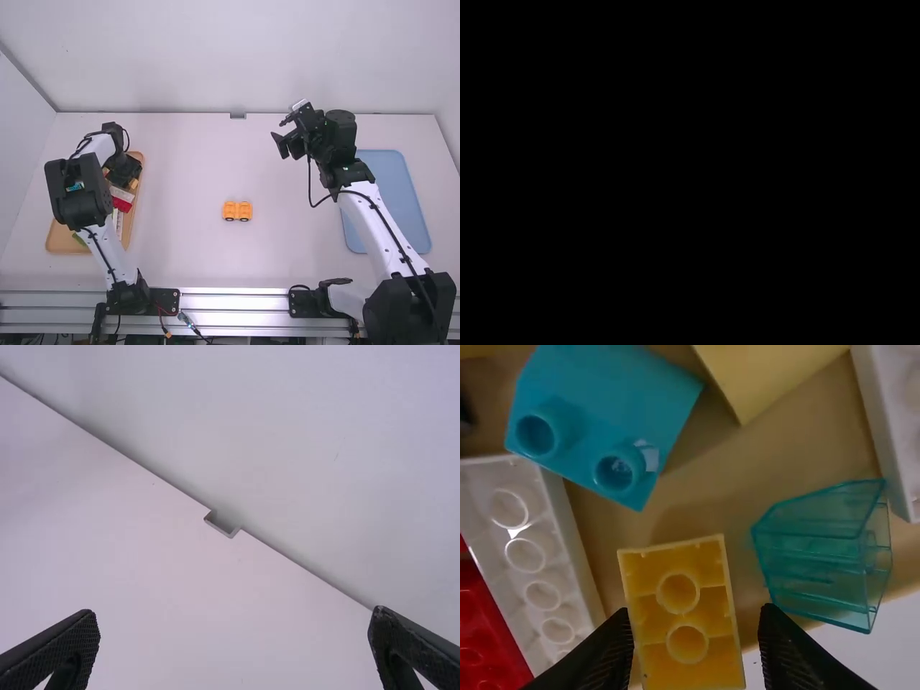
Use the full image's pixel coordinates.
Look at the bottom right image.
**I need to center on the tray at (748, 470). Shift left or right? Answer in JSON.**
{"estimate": "right"}

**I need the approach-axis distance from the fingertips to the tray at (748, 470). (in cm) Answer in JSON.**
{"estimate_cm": 1.6}

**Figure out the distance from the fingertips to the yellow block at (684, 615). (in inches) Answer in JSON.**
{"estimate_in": 0.6}

